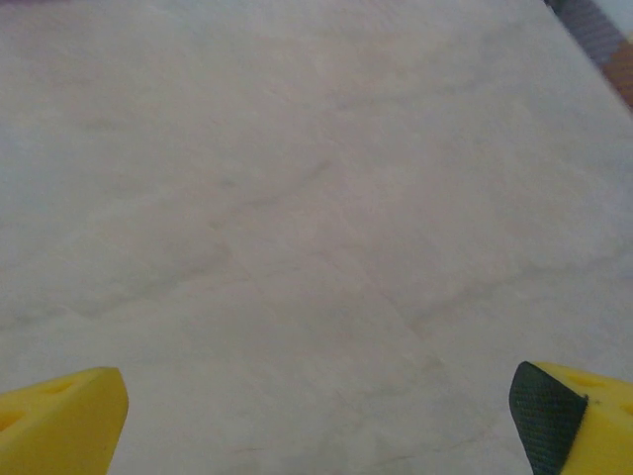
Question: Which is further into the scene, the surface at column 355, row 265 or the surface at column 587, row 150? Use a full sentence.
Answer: Of the surface at column 355, row 265 and the surface at column 587, row 150, the more remote from the camera is the surface at column 587, row 150.

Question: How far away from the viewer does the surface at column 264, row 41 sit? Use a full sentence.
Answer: The distance from the camera to the surface at column 264, row 41 is 34.5 centimeters.

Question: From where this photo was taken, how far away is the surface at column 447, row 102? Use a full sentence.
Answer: The distance between the lens and the surface at column 447, row 102 is 30.6 centimeters.

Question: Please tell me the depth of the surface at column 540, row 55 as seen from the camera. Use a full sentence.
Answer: In camera coordinates, the surface at column 540, row 55 has a depth of 33.5 centimeters.

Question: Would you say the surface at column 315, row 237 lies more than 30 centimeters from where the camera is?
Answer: nope

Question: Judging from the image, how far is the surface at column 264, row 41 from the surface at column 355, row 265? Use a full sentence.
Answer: A straight line from the surface at column 264, row 41 to the surface at column 355, row 265 would be 23.2 centimeters long.

